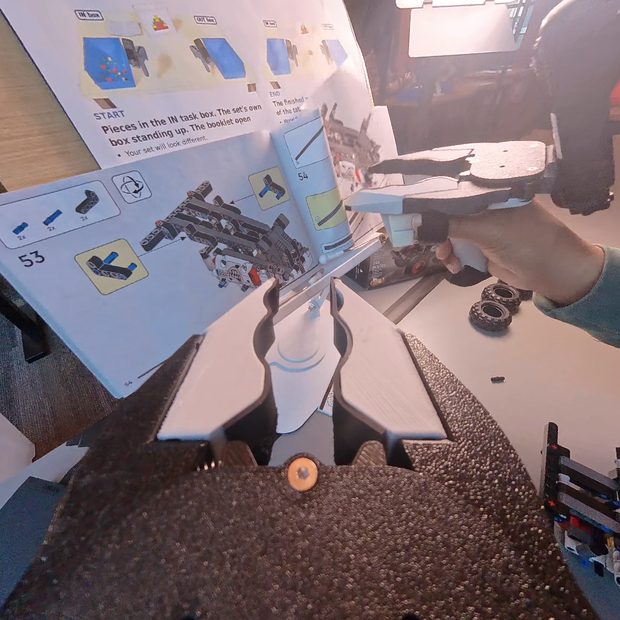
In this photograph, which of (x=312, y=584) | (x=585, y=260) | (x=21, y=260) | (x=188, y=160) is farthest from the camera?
(x=585, y=260)

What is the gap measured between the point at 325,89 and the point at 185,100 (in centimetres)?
14.5

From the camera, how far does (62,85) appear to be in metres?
0.141

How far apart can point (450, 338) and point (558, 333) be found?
0.541ft

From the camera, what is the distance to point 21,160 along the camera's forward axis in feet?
0.447

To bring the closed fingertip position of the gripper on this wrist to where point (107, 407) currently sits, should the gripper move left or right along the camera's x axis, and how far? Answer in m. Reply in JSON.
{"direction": "left", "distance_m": 0.853}

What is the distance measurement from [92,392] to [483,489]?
1.524 metres

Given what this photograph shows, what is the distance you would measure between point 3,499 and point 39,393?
1.267 meters

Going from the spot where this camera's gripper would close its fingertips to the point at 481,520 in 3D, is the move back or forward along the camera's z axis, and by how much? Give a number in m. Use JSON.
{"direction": "back", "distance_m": 0.107}

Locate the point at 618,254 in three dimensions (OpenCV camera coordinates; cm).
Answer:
(24.2, -4.4, 20.4)

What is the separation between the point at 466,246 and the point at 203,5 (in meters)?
0.281

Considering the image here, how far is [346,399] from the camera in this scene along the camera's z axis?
0.072m

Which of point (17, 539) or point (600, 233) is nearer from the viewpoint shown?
point (17, 539)

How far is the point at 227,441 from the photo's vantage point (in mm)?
64

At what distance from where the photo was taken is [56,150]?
0.144 metres

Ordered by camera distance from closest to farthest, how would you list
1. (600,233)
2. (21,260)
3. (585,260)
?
(21,260)
(585,260)
(600,233)

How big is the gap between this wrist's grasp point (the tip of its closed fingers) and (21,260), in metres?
0.153

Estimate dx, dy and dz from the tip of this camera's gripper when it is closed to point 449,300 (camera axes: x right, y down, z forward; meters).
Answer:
(0.250, -0.003, 0.313)

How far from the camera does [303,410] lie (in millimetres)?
327

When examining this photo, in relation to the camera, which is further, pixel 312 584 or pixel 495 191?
pixel 495 191

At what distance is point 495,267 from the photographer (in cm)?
24.6

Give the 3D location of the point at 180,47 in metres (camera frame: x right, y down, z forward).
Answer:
(-0.088, -0.177, 0.176)

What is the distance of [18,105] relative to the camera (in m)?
0.134

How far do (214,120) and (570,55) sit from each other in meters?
0.220

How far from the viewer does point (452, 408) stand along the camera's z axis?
2.74 inches

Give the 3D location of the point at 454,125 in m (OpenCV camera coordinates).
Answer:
(0.279, -0.357, 0.502)

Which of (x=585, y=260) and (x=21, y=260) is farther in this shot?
(x=585, y=260)
